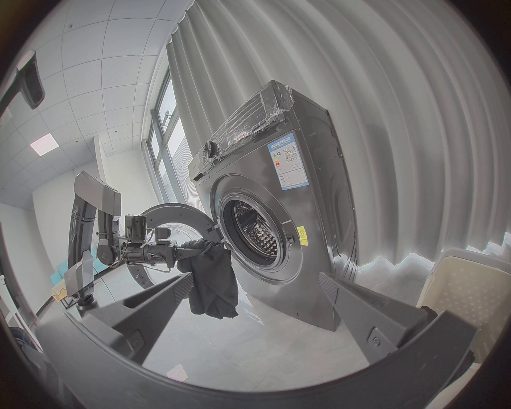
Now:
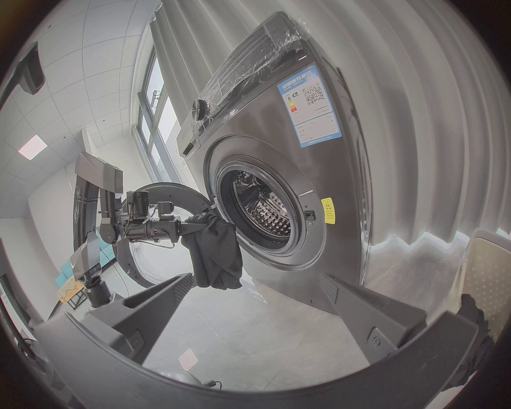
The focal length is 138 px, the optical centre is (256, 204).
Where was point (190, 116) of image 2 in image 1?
[203, 152]
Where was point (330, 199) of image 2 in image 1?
[303, 227]
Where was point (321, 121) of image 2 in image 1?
[295, 174]
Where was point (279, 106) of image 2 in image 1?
[268, 160]
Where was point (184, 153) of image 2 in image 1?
[195, 179]
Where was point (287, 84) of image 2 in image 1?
[274, 145]
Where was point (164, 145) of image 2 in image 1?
[171, 162]
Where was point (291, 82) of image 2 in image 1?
[276, 144]
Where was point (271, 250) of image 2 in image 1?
[263, 266]
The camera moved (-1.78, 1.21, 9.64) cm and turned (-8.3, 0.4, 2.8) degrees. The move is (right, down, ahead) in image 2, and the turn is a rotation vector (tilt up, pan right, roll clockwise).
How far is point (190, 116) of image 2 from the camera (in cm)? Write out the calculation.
In image 1: (203, 152)
Lens distortion: too large to triangulate
Estimated depth ≈ 36.1 cm
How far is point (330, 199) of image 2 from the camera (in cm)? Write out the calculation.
In image 1: (303, 227)
Lens distortion: too large to triangulate
Estimated depth ≈ 22.0 cm
